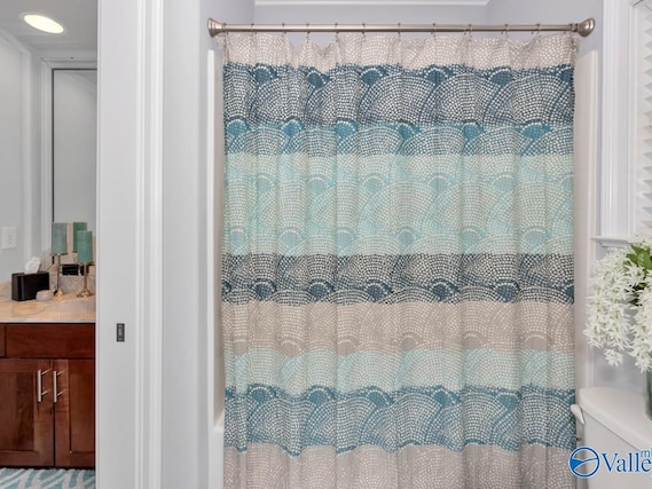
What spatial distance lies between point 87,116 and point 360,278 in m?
2.05

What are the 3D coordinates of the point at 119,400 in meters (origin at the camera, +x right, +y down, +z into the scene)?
(-0.68, 0.51, 1.15)

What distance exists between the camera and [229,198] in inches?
52.6

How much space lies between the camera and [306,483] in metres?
1.36

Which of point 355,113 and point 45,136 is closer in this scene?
point 355,113

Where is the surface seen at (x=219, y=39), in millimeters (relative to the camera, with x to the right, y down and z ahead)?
(-410, -786, 1347)

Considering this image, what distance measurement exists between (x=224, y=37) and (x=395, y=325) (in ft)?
4.20

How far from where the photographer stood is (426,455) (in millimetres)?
1356

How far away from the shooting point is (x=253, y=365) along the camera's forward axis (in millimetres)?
1363

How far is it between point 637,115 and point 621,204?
297 millimetres

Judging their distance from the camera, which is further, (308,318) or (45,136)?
(45,136)

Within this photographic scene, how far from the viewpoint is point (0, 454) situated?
5.77 feet

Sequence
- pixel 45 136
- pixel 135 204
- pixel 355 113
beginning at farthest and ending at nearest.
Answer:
1. pixel 45 136
2. pixel 355 113
3. pixel 135 204

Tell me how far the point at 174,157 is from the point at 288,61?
559mm

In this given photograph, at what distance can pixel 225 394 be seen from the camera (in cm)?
141

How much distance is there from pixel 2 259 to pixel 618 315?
114 inches

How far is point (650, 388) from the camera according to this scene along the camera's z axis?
0.94 m

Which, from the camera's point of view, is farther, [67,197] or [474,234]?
[67,197]

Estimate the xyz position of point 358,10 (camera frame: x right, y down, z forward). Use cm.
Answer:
(19, -137, 207)

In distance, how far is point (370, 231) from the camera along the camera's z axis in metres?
1.34

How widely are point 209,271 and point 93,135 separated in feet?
4.98

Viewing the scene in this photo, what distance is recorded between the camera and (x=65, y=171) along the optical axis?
7.22 ft

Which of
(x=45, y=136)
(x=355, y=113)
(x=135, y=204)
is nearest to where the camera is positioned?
(x=135, y=204)
